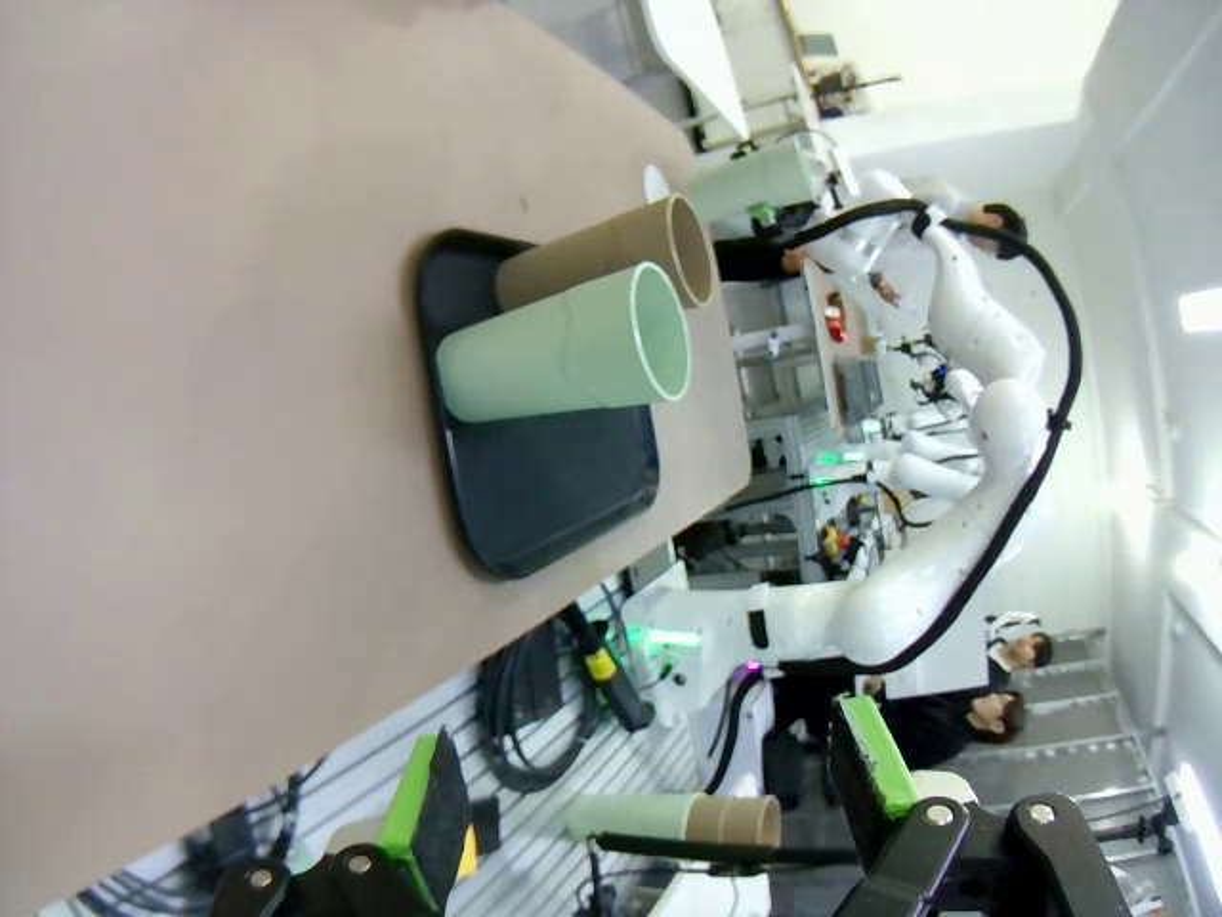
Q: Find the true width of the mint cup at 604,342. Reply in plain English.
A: About 7.3 centimetres, judging by the image.
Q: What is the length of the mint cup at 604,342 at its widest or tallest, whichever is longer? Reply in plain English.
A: Estimated 16.9 centimetres.
